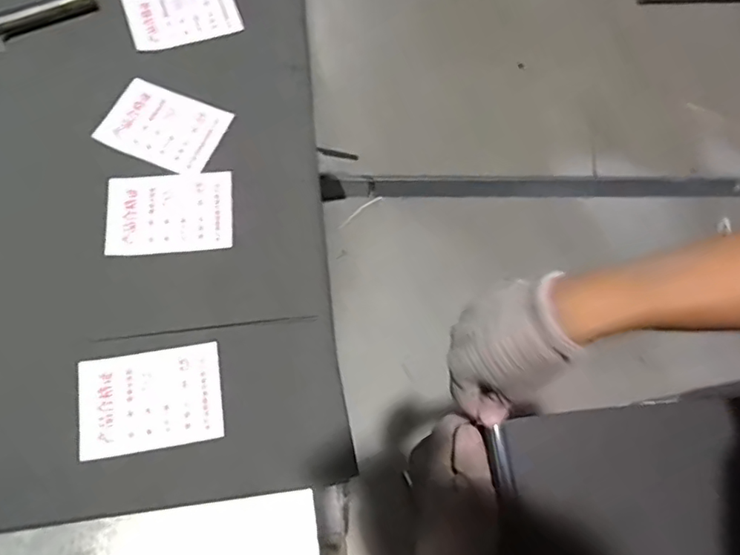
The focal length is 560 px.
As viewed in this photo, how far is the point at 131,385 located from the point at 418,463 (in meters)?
0.24

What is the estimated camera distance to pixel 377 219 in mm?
1535

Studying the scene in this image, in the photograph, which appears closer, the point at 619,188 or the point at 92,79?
the point at 92,79

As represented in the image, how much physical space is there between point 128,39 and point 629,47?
68.07 inches

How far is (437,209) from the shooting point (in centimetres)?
156.3

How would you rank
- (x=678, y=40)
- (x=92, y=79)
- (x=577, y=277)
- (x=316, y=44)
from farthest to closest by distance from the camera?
(x=316, y=44) > (x=678, y=40) > (x=92, y=79) > (x=577, y=277)

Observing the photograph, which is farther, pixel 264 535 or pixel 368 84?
pixel 368 84

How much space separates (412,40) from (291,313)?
1.60m

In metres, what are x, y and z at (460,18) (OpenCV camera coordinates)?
(0.287, -0.813, 1.800)

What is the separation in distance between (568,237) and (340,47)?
3.227ft

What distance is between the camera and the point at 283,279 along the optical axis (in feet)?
1.56

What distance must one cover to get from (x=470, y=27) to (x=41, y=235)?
1639 mm

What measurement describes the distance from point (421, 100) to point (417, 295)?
0.71m

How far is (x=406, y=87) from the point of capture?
1878 mm

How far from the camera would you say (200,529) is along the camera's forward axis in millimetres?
461

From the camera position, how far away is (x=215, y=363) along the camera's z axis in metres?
0.45

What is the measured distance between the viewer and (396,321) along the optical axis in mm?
1491

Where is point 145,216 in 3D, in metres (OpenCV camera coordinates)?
(-0.195, -0.053, 0.496)

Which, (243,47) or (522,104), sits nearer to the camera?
(243,47)

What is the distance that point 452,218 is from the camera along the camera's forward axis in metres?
1.57

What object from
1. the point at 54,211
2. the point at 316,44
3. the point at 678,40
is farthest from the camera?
the point at 316,44

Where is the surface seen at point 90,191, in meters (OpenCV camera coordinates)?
(-0.243, -0.074, 0.497)

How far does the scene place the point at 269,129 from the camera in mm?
535
